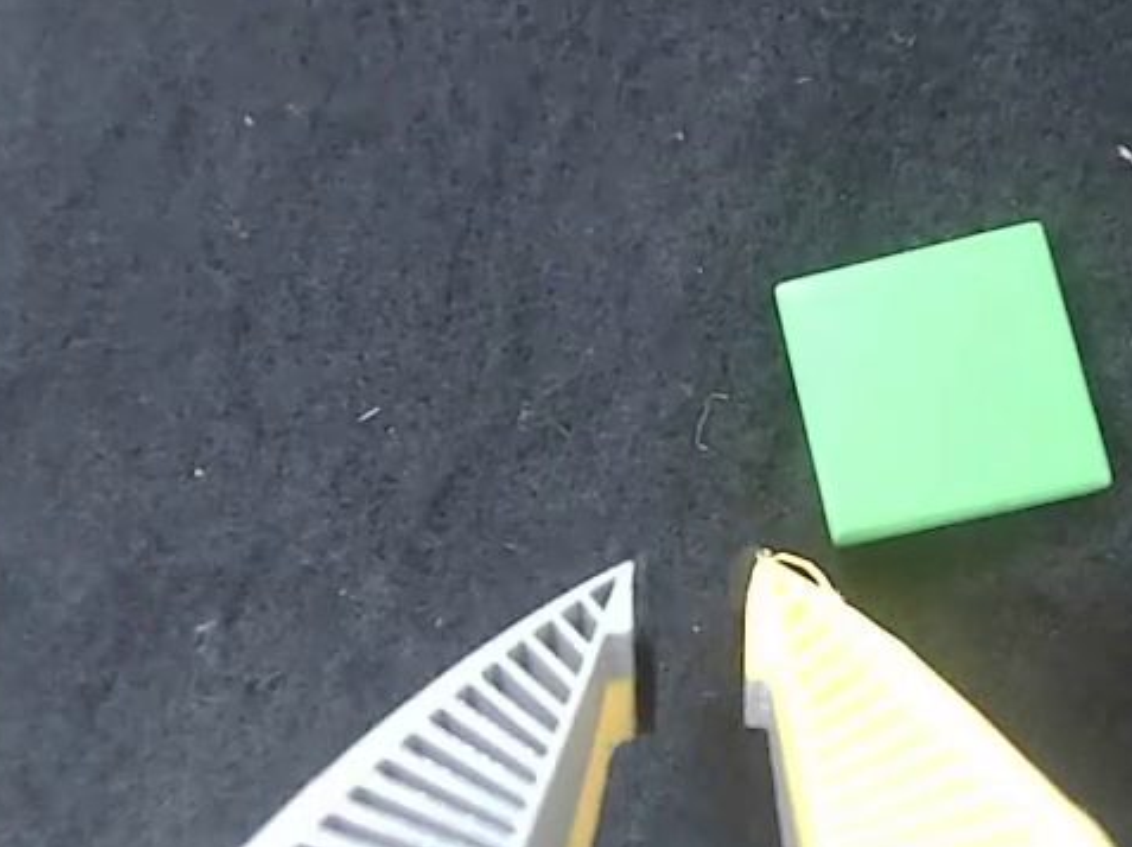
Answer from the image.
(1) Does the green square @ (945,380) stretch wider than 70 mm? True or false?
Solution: False
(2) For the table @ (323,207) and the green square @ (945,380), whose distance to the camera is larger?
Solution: The table is more distant.
